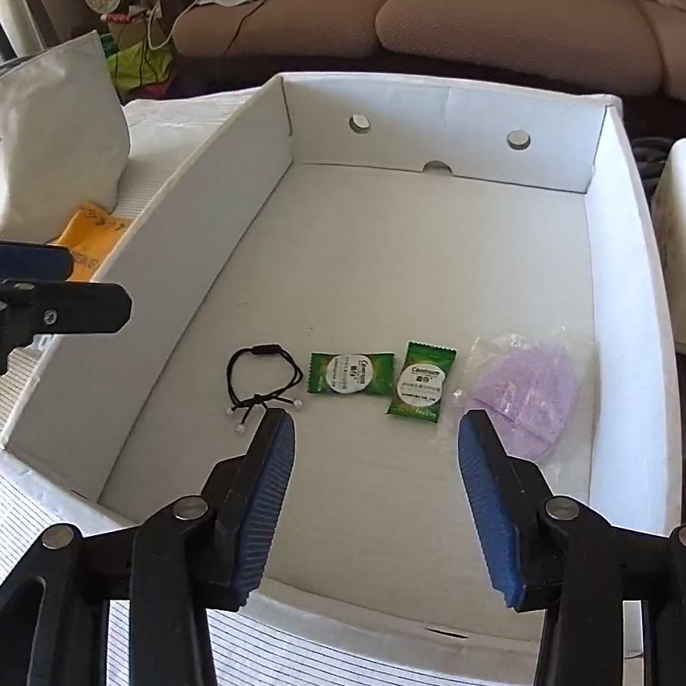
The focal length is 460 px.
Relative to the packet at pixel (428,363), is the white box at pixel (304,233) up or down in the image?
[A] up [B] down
A
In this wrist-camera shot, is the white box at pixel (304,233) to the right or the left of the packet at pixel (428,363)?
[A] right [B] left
B
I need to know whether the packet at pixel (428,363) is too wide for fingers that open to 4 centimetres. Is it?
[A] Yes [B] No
B
